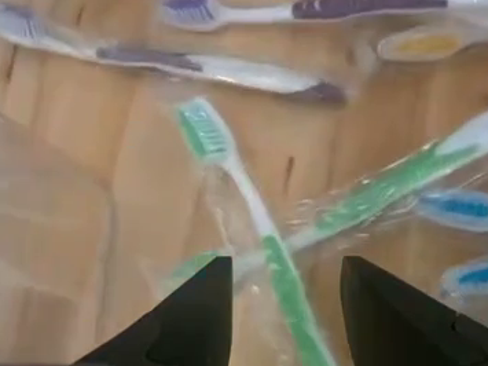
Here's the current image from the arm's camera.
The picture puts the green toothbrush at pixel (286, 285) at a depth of 6.9 in.
